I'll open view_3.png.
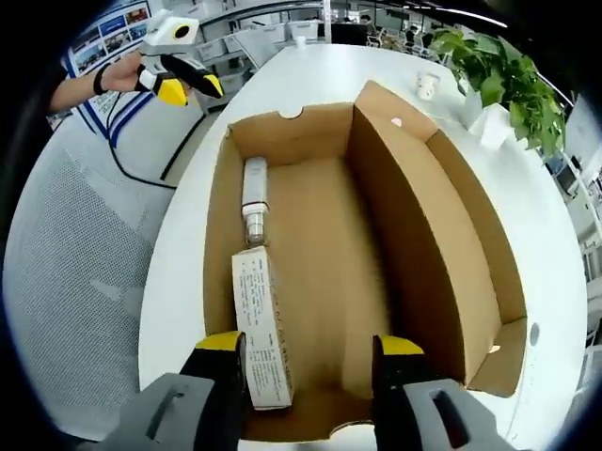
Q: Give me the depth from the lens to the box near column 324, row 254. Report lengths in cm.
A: About 20.8 cm.
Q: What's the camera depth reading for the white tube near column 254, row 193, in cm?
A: About 21.2 cm.
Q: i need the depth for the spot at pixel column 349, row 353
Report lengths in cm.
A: About 16.5 cm.
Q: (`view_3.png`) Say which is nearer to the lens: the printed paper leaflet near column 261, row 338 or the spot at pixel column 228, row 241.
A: The printed paper leaflet near column 261, row 338.
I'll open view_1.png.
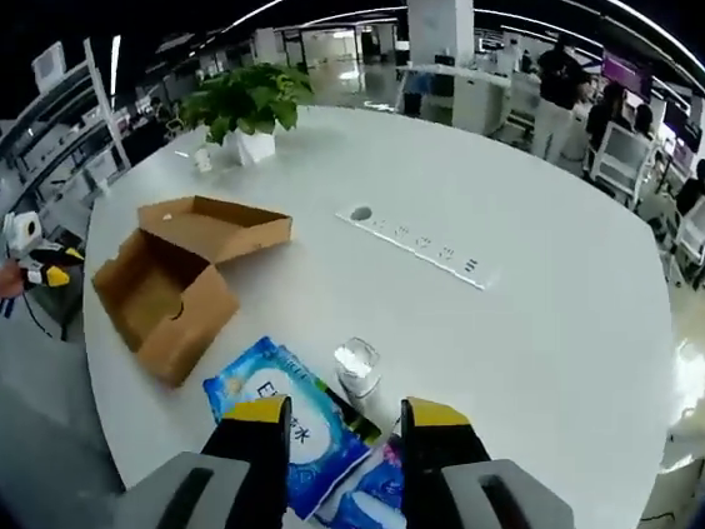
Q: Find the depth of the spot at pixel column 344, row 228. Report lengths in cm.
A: About 45.5 cm.
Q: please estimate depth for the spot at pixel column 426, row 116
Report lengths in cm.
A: About 333.6 cm.
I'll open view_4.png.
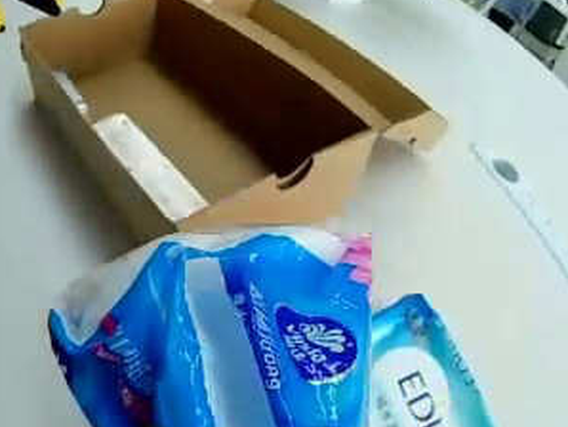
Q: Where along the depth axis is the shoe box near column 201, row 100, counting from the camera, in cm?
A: About 38.1 cm.
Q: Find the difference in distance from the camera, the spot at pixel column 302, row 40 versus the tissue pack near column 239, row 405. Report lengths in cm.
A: About 38.7 cm.
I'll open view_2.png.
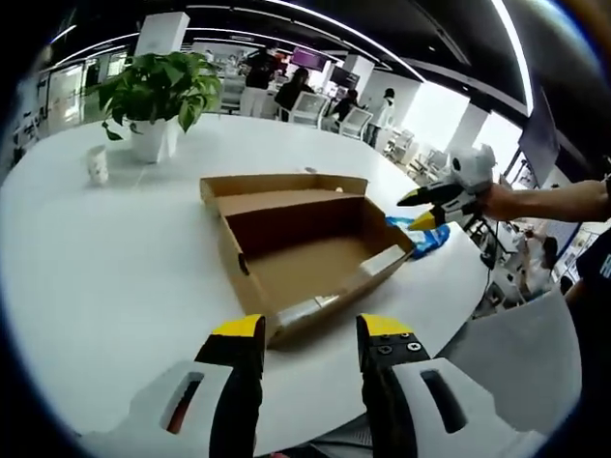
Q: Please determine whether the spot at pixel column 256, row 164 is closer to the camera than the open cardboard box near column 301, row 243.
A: Nope.
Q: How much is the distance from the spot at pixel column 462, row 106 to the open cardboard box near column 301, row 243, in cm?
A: About 582.4 cm.
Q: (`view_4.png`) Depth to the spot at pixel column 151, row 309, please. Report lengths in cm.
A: About 8.2 cm.
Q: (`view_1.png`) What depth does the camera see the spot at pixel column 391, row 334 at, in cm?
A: About 31.0 cm.
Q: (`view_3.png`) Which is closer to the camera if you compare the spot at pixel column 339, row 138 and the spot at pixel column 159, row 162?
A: The spot at pixel column 339, row 138.
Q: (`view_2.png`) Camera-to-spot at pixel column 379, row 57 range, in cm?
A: About 416.5 cm.
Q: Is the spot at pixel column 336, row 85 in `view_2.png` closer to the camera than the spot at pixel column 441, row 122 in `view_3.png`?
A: Nope.
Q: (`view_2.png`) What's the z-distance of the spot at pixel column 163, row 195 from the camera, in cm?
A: About 35.0 cm.
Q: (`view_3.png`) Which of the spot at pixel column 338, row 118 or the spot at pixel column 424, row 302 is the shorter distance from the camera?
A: The spot at pixel column 424, row 302.
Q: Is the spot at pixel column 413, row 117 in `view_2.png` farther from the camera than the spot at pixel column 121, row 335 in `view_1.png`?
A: Yep.
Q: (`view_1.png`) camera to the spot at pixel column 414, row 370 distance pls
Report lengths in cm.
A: About 27.5 cm.
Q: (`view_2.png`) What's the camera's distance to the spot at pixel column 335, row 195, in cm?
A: About 40.4 cm.
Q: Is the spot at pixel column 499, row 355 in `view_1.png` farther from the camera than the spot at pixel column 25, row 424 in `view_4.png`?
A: Yep.
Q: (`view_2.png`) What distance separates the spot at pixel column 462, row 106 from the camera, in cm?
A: About 329.8 cm.
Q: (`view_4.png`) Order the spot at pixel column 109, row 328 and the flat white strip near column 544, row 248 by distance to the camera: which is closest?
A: The spot at pixel column 109, row 328.
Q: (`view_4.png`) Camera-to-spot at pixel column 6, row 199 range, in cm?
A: About 26.8 cm.
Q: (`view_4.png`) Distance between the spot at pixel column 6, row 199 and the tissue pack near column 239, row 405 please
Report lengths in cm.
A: About 29.7 cm.
